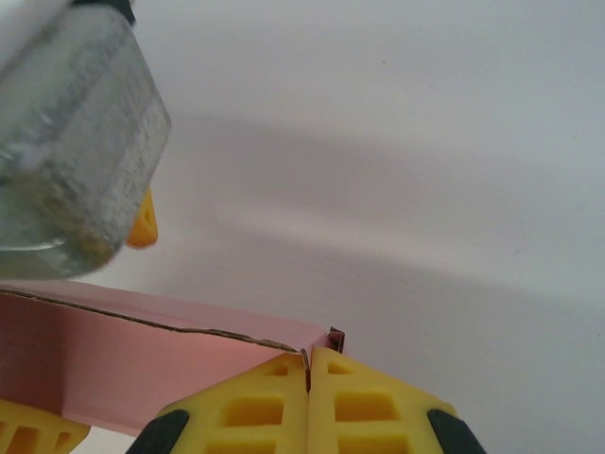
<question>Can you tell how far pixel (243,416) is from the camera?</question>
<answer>Approximately 0.071 meters</answer>
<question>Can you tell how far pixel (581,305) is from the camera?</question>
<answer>Approximately 0.196 meters</answer>
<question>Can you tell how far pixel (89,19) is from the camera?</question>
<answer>Approximately 0.063 meters</answer>
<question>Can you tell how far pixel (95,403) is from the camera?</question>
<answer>Approximately 0.109 meters</answer>
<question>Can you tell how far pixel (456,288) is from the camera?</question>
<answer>Approximately 0.213 meters</answer>
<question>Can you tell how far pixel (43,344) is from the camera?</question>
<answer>Approximately 0.109 meters</answer>
